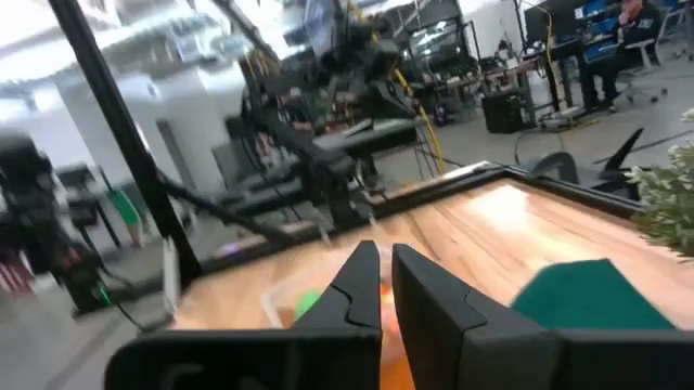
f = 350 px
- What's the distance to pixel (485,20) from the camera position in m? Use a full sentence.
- From where the picture was taken, pixel (485,20) is about 4.45 m away.
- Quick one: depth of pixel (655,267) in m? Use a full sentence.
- Pixel (655,267) sits 0.37 m from the camera.
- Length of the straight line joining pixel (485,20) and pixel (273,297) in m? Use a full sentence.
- Pixel (485,20) and pixel (273,297) are 5.03 m apart.
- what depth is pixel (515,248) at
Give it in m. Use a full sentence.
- The range from the camera to pixel (515,248) is 0.49 m.
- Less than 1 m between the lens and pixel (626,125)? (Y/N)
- N
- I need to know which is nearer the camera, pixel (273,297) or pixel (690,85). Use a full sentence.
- Comparing pixel (273,297) with pixel (690,85), the nearer to the camera is pixel (273,297).
